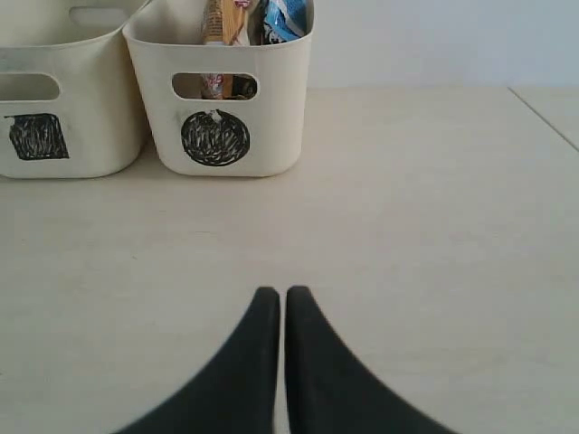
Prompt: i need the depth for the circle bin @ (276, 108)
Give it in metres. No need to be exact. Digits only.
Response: 0.42

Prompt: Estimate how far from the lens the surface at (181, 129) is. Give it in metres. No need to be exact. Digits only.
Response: 0.43

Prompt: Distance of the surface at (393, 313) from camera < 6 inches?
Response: No

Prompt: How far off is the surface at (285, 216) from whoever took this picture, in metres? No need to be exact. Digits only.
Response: 0.42

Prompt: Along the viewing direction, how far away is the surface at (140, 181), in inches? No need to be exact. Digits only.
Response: 19

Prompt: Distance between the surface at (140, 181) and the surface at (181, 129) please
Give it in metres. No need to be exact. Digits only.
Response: 0.08

